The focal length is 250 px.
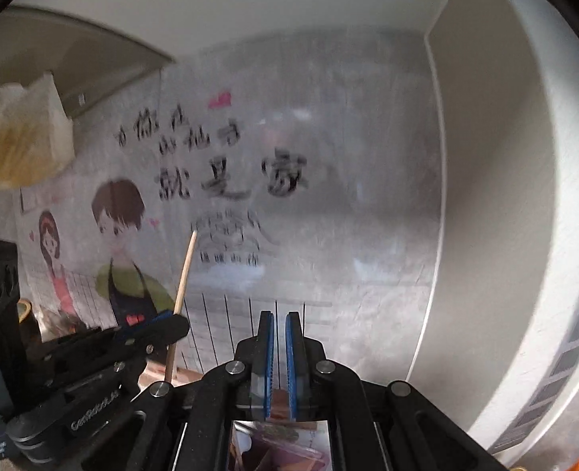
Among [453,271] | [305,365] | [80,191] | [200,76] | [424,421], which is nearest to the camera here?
[424,421]

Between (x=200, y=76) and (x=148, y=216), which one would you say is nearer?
(x=200, y=76)

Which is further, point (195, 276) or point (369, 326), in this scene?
point (195, 276)

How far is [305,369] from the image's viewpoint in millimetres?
76

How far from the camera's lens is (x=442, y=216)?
0.272 m

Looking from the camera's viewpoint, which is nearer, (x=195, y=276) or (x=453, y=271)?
(x=453, y=271)

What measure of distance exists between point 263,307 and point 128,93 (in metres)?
0.443

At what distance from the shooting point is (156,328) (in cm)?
13.7

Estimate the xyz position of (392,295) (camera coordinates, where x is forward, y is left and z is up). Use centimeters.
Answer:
(30.9, -14.3, -8.0)

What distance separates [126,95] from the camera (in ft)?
1.039

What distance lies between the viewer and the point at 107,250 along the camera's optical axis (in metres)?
0.402

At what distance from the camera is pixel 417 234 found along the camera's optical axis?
28.5cm

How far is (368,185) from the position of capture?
0.934ft

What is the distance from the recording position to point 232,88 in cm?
28.6

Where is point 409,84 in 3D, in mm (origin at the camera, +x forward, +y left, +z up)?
(242, -152, 193)

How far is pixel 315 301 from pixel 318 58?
0.330 metres

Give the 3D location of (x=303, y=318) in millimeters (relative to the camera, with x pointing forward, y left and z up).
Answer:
(344, -21, -120)

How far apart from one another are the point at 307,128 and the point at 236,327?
1.028 ft

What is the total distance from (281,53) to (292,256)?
0.279 metres

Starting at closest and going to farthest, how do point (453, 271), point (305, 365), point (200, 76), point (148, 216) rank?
point (305, 365), point (453, 271), point (200, 76), point (148, 216)

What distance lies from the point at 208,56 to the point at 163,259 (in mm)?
331

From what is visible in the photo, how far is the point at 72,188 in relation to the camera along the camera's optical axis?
15.46 inches

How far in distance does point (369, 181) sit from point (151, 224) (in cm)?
33.5
